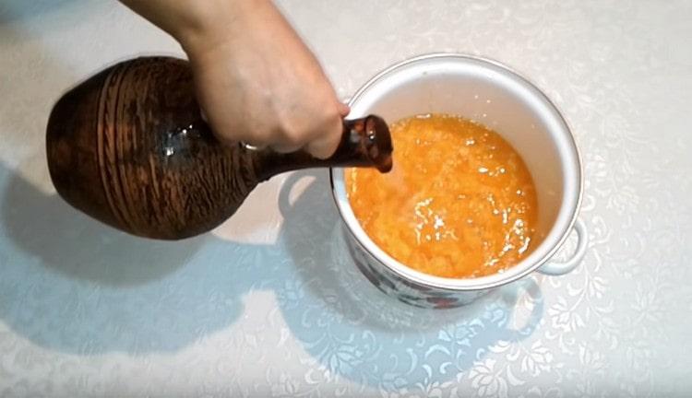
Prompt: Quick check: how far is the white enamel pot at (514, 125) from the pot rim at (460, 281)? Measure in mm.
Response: 171

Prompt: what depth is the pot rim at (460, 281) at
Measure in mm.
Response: 961

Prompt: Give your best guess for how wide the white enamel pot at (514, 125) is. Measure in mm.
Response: 211

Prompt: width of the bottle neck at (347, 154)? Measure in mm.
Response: 35

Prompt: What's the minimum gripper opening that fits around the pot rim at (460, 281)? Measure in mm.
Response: 195

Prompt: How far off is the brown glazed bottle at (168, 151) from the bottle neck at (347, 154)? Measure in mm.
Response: 134

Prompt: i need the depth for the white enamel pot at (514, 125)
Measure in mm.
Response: 1058

